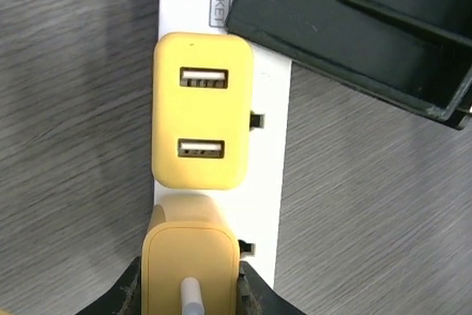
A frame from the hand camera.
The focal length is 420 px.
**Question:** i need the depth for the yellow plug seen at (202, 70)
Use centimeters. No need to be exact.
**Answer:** 13 centimeters.

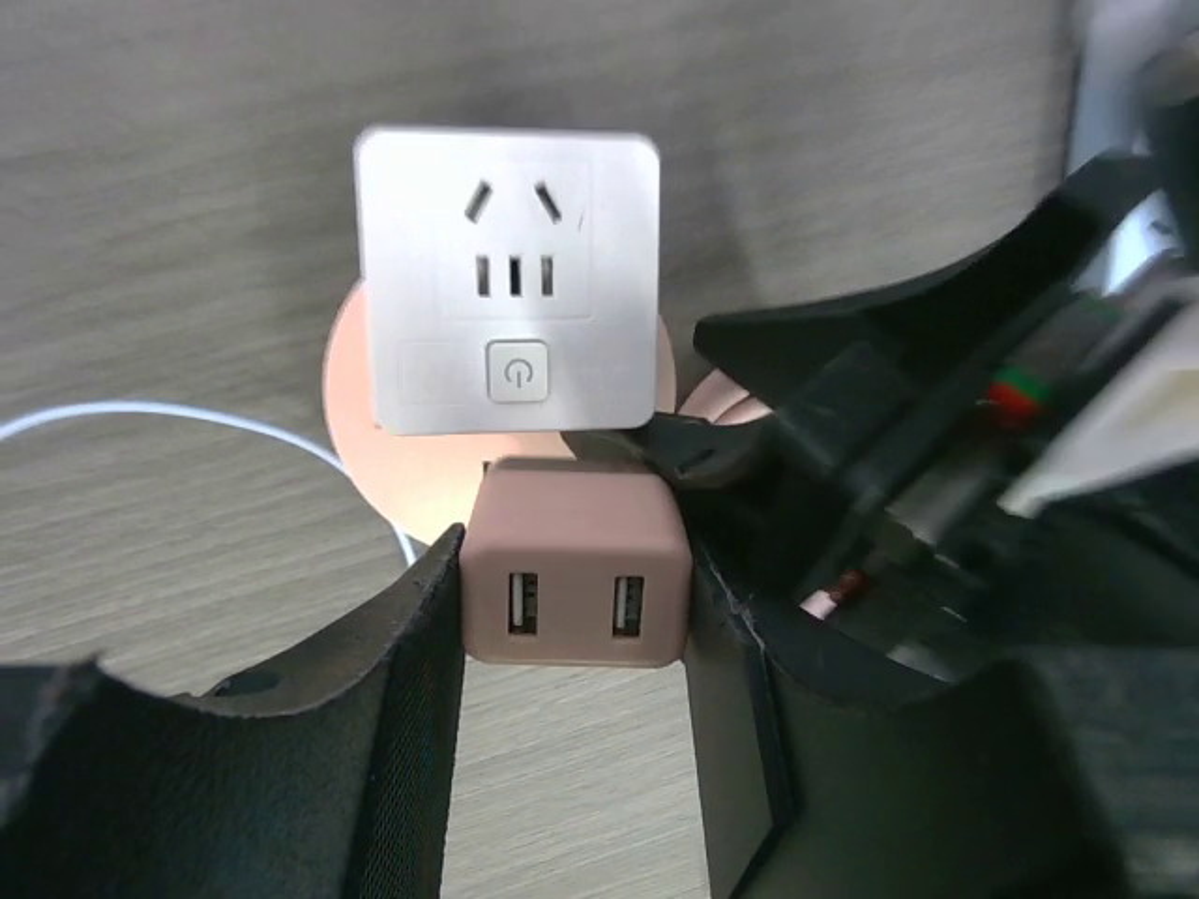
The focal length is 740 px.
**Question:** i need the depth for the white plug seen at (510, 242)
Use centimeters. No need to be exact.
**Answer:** 15 centimeters.

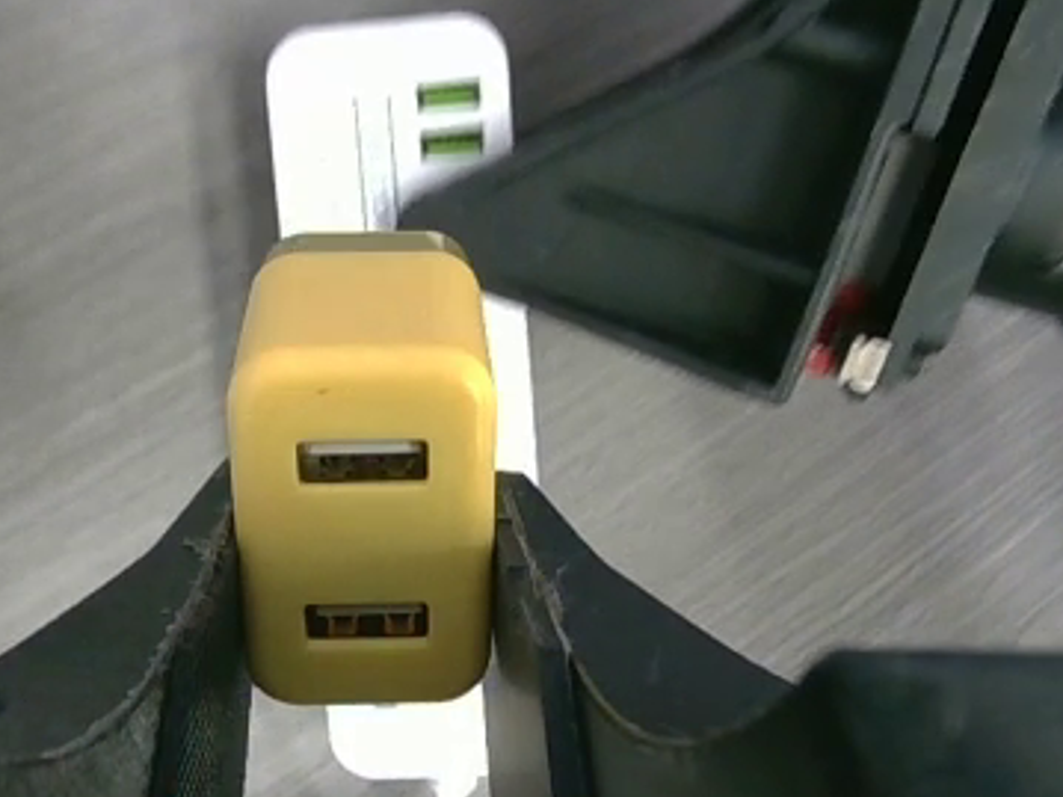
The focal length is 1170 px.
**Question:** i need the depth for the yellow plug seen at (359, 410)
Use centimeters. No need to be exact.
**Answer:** 11 centimeters.

